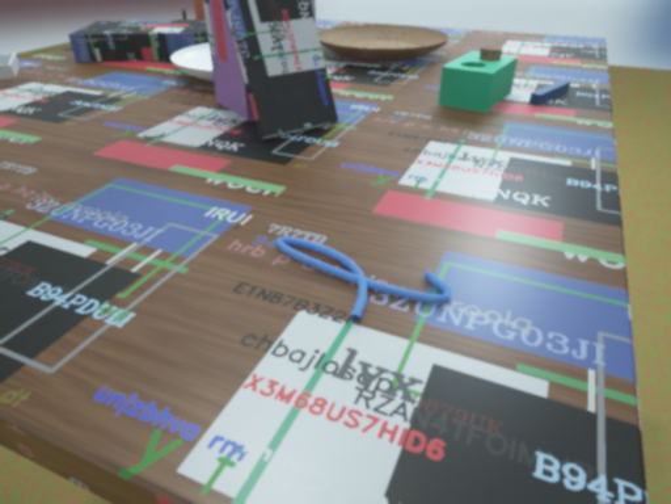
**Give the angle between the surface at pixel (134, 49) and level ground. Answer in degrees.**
About 90°

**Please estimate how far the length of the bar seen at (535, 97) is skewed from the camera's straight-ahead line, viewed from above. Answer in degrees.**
About 45°

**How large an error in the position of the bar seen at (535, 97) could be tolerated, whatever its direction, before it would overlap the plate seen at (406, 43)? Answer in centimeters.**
About 18.0cm

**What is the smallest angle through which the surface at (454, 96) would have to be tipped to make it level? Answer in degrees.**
About 90°

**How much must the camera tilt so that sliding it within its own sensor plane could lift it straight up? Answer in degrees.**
About 34°

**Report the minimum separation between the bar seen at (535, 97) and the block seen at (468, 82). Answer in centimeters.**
About 2.8cm

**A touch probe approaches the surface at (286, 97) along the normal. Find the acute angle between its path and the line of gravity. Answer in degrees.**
About 65°

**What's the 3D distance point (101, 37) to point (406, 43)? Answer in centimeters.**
About 44.3cm

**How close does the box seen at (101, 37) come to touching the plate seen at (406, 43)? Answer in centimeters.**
About 14.1cm

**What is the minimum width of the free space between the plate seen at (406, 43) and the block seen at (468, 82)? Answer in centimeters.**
About 10.6cm

